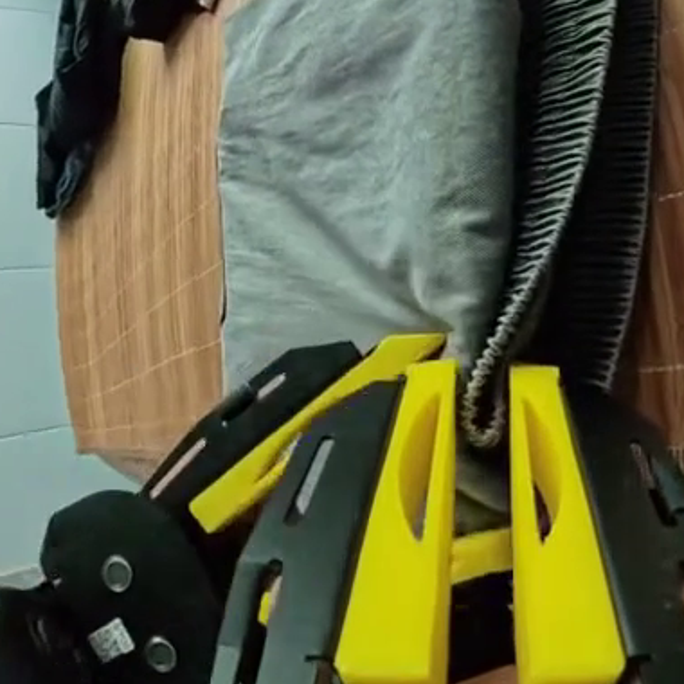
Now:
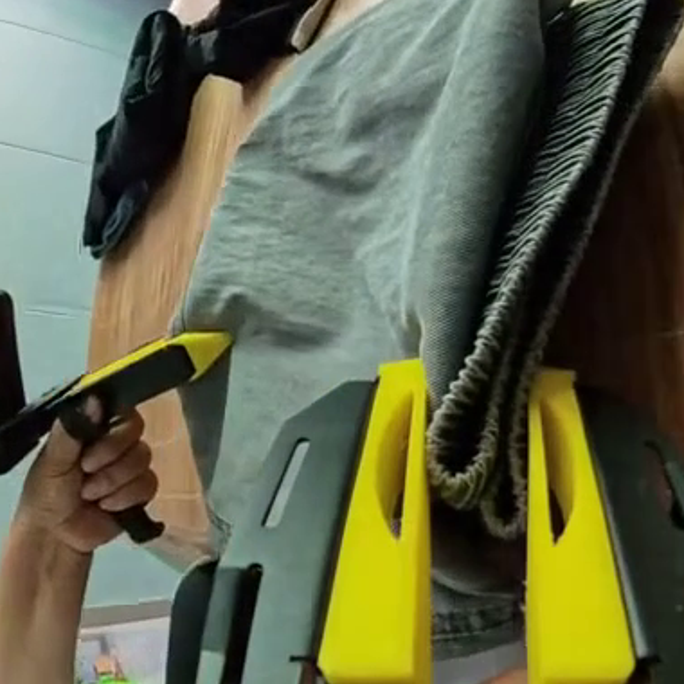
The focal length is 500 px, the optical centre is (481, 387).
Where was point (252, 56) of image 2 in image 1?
[167, 17]
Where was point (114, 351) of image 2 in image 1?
[81, 305]
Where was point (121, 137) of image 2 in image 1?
[59, 103]
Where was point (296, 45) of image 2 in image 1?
[204, 5]
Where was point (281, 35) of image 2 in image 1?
out of view
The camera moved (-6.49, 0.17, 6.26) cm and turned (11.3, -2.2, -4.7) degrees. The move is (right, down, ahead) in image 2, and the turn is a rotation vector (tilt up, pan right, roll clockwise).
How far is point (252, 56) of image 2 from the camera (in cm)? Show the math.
Match in image 1: (167, 17)
Lens distortion: too large to triangulate
Depth ≈ 48.4 cm
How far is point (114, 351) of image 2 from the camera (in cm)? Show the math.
Match in image 1: (81, 305)
Lens distortion: too large to triangulate
Depth ≈ 82.4 cm
